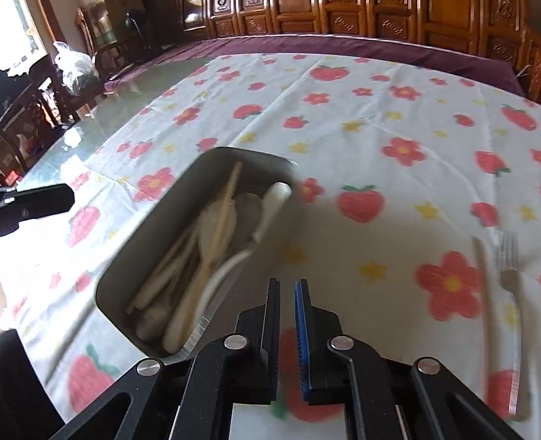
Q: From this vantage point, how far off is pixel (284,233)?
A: About 0.251 m.
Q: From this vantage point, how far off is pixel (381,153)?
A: About 0.322 m.
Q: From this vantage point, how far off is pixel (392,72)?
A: About 0.464 m.
